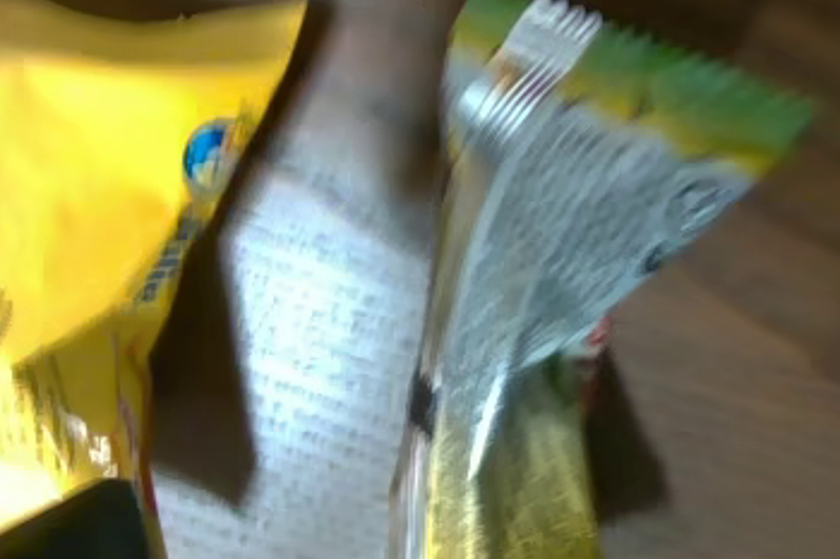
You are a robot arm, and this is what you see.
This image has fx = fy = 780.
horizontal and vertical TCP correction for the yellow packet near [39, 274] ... Left: 0.067 m and up: 0.020 m.
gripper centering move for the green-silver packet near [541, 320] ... Right: 0.005 m and up: 0.015 m.
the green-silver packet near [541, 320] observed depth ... 0.110 m.
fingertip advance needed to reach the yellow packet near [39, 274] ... 0.028 m.
